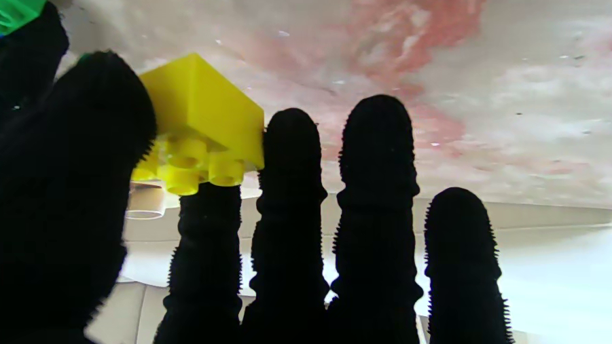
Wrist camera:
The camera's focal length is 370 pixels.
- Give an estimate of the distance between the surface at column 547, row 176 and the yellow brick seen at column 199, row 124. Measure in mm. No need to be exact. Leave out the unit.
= 322
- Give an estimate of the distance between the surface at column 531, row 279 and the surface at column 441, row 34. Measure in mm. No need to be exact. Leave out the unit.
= 286
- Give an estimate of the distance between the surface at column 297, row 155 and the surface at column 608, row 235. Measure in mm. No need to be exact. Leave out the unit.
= 360
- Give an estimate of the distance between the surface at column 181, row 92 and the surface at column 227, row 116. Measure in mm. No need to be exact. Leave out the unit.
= 16
